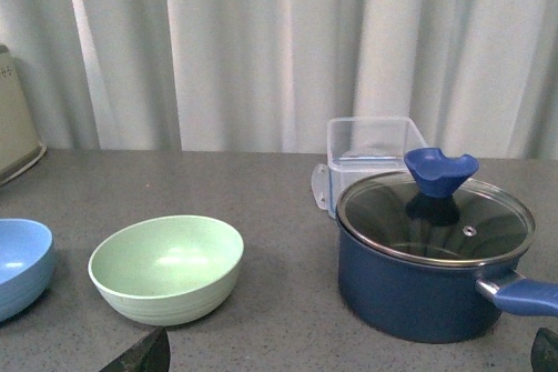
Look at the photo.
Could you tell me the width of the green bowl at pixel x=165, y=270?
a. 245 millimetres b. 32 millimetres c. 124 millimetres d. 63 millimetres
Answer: c
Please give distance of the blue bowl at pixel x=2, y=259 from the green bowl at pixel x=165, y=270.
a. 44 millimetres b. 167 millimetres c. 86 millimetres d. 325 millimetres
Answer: b
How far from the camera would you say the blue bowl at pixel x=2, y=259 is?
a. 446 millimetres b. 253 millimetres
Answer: a
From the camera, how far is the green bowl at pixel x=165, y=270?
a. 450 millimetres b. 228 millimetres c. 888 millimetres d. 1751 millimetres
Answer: a
